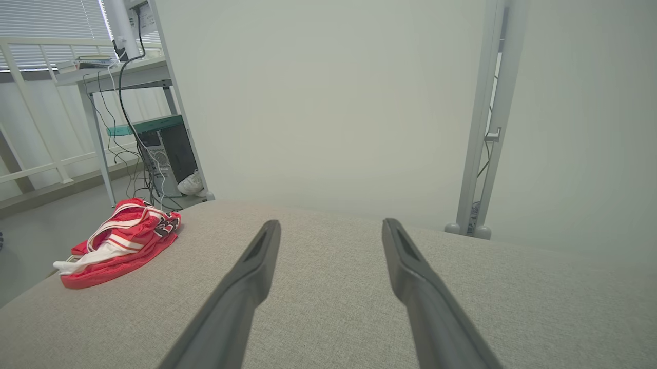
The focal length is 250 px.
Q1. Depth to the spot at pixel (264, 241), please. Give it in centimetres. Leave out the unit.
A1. 9.2

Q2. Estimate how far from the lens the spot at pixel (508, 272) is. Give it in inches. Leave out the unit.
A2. 13.2

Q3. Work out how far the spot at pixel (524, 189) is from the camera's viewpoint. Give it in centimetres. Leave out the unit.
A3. 60.2

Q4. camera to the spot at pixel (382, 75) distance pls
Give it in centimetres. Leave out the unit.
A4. 62.7

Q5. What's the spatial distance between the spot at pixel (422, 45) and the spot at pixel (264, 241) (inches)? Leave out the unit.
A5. 25.6

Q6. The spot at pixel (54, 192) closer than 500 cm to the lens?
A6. Yes

